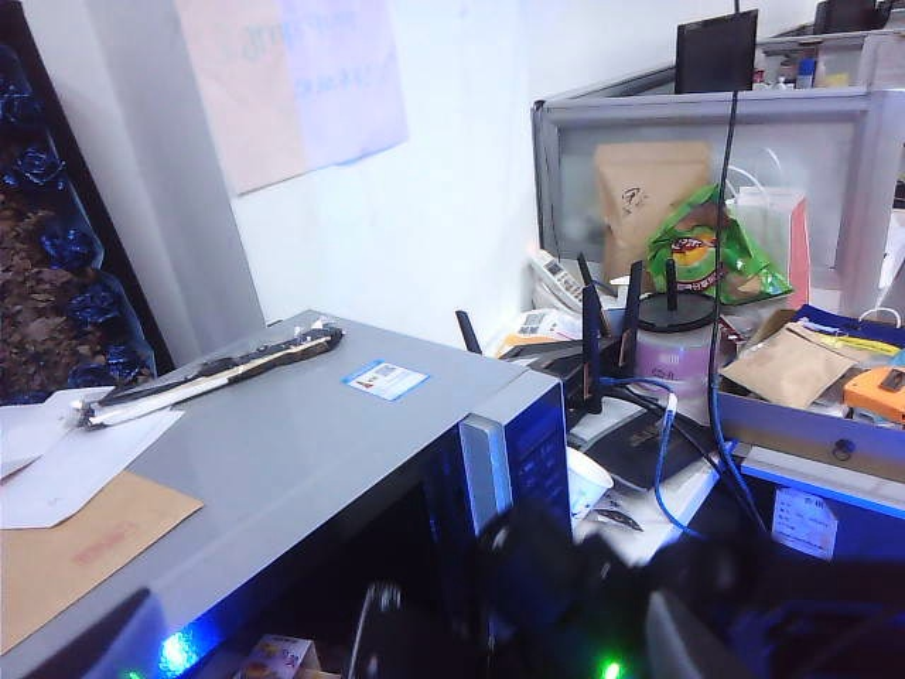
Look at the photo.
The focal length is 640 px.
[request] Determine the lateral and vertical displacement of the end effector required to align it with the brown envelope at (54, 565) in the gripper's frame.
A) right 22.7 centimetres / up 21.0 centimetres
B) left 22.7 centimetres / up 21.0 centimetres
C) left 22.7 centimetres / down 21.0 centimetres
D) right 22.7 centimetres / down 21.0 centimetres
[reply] C) left 22.7 centimetres / down 21.0 centimetres
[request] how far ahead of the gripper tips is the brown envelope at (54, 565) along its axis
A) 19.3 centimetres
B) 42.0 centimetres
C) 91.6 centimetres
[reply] A) 19.3 centimetres
